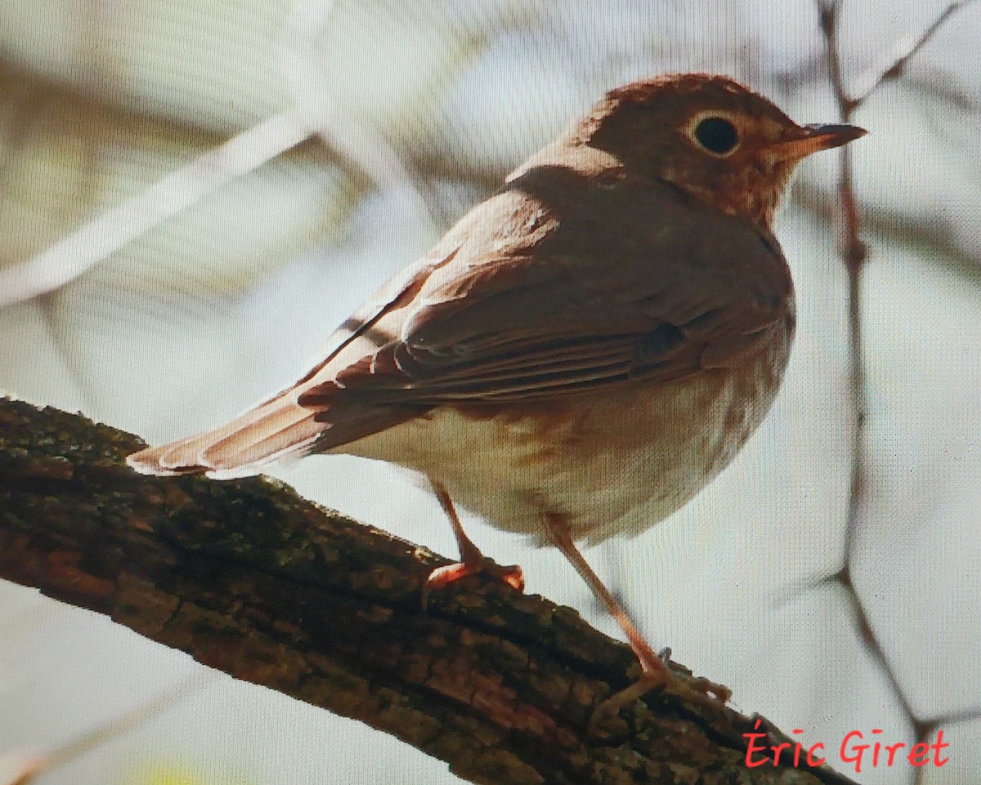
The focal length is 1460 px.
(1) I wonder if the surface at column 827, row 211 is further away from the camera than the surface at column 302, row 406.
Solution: Yes.
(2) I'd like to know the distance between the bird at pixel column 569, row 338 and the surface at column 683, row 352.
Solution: Around 1.2 in.
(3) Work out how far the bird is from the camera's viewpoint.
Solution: Around 11.2 in.
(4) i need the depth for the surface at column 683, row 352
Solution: Around 11.9 in.
